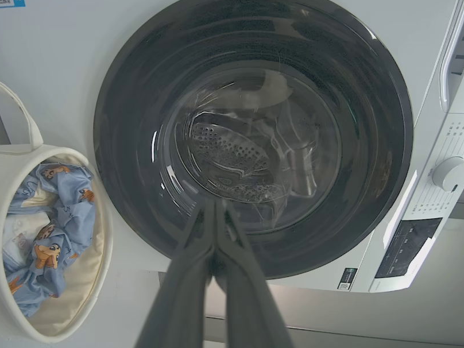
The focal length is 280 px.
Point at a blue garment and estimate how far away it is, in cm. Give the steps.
Location: (35, 281)
Opposite edges: (45, 298), (55, 162)
Size in the image = sqrt((55 - 45)^2 + (298 - 162)^2) = 136 px
Actual size: about 21.1 cm
Distance from the camera = focal length * actual size / size in the image = 280 * 21.1 / 136 = 43.4 cm
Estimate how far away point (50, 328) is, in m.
0.444
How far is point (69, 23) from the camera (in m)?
0.395
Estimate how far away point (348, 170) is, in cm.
46.4
